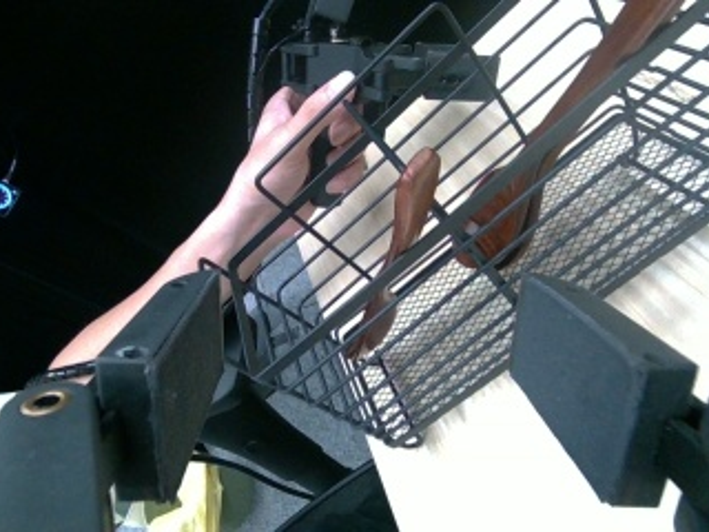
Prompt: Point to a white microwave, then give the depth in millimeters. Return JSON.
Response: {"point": null, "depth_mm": null}

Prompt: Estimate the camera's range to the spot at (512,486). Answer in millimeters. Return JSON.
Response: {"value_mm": 236}

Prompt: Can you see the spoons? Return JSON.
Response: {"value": true}

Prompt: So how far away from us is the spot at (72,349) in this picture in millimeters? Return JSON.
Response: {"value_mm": 366}

